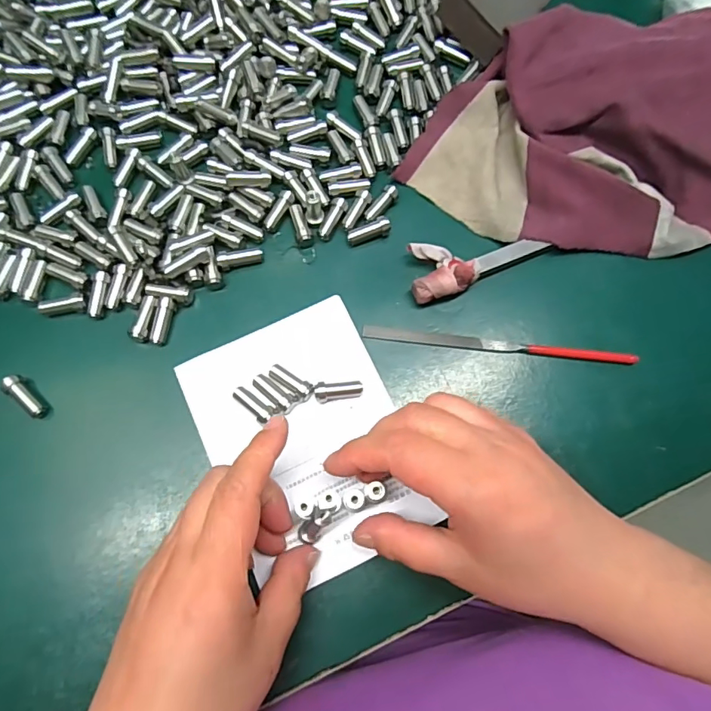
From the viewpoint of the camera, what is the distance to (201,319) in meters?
0.299

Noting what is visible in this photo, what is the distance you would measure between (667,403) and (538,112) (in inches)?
7.49

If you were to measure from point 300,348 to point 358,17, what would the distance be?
0.245 meters

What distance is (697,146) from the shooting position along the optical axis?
0.969ft

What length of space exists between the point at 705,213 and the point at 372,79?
0.231 m

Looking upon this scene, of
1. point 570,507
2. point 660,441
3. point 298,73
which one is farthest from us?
point 298,73

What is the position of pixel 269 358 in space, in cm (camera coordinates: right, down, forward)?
(-4.9, 0.2, 28.4)

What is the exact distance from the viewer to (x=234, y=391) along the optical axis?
277 millimetres

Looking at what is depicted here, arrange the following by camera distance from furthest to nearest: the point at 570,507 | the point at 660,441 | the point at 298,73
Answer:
the point at 298,73 > the point at 660,441 > the point at 570,507

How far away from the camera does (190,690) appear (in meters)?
0.182

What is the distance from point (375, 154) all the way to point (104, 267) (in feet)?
0.596

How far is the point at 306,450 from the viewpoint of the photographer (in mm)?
276

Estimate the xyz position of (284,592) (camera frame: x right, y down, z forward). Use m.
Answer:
(-0.032, 0.108, 0.227)

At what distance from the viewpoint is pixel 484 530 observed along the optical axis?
20.2cm

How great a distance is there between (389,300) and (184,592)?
188mm

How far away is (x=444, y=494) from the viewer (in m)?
0.206

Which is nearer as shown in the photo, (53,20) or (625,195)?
(625,195)

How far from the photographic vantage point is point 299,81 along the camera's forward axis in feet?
1.109

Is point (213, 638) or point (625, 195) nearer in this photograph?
point (213, 638)

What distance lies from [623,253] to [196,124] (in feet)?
0.937

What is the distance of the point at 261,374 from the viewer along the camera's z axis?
28.1 centimetres

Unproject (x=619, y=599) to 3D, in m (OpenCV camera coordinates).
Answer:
(0.108, 0.100, 0.205)

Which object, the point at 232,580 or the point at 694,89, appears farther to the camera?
the point at 694,89
